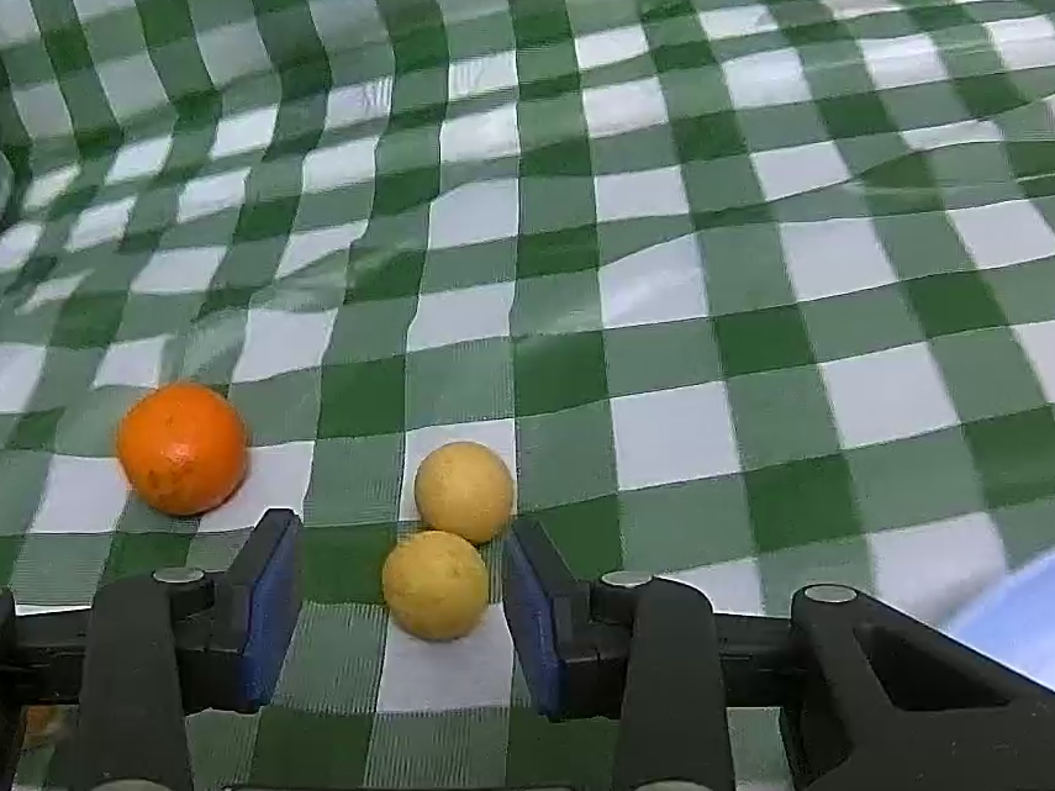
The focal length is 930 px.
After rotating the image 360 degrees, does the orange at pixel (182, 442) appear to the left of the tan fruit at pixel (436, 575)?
Yes.
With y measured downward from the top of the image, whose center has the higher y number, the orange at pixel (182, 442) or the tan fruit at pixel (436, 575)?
The tan fruit.
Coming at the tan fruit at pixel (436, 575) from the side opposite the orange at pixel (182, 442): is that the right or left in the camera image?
Right.
